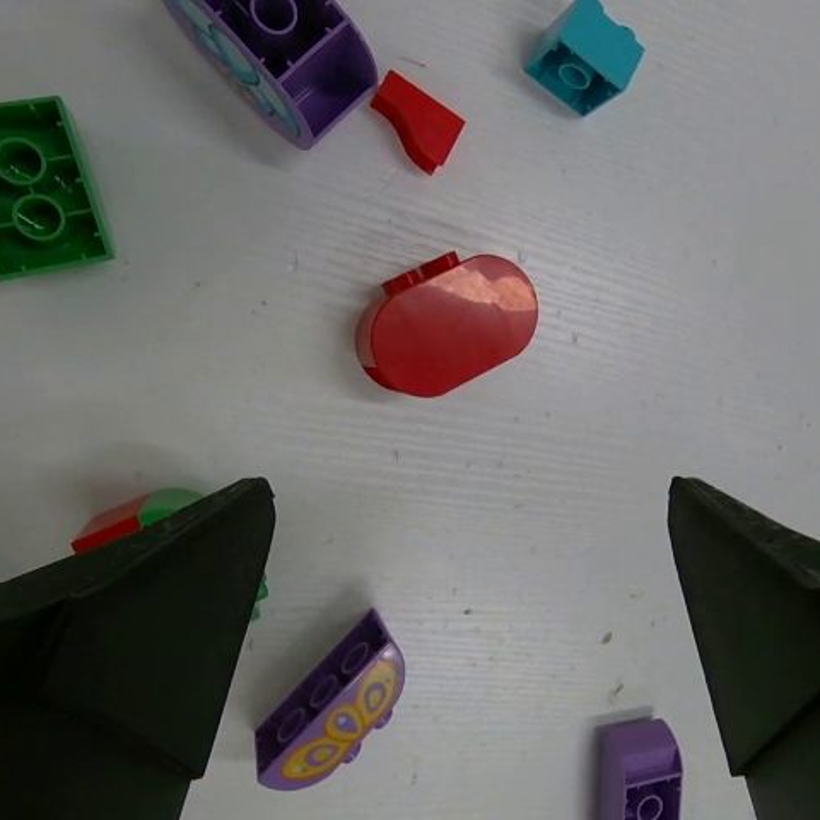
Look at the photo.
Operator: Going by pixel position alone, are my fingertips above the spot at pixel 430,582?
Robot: Yes.
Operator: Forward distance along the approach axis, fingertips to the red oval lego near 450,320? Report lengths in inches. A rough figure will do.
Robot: 4 inches in the pointing direction.
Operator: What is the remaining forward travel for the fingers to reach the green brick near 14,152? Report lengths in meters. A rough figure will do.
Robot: Roughly 0.10 meters ahead of the tips.
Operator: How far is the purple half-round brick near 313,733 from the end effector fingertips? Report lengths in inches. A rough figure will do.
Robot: The fingertips are 5 inches from the purple half-round brick near 313,733.
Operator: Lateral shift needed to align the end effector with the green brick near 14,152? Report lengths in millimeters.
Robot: About 134 millimeters left, I think.
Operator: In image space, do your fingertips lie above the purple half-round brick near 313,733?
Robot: Yes.
